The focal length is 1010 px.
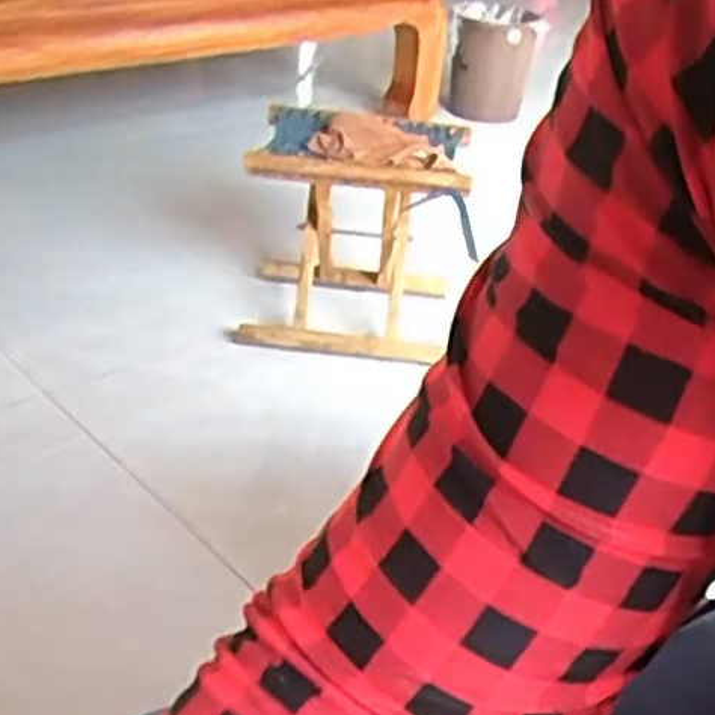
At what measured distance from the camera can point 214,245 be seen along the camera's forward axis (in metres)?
2.153

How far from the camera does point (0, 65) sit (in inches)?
68.71

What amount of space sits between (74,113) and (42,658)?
4.333ft

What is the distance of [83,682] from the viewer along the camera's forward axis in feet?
3.487

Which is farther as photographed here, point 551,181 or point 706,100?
point 551,181

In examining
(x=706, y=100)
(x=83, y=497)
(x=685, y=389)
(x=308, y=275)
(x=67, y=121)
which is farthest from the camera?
(x=67, y=121)

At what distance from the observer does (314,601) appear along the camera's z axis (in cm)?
28.8

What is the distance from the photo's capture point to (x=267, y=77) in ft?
8.858

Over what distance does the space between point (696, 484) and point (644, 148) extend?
82 millimetres

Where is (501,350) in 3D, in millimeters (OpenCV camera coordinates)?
(38, -2, 260)

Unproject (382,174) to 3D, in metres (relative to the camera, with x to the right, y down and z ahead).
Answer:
(0.032, -0.233, 1.282)

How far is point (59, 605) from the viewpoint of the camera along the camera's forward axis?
3.742 ft

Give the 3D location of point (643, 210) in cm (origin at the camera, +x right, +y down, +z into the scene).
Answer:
(6.5, -3.3, 22.8)

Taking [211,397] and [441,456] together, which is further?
[211,397]

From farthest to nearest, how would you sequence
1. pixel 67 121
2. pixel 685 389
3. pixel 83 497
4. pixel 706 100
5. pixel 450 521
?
1. pixel 67 121
2. pixel 83 497
3. pixel 450 521
4. pixel 685 389
5. pixel 706 100

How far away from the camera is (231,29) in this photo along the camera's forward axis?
187.7 cm

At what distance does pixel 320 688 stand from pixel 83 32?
1685 mm

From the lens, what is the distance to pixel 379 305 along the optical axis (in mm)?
1521

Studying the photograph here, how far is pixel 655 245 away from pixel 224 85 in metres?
2.436

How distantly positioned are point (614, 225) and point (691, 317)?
28 millimetres

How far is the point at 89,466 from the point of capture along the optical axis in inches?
51.15
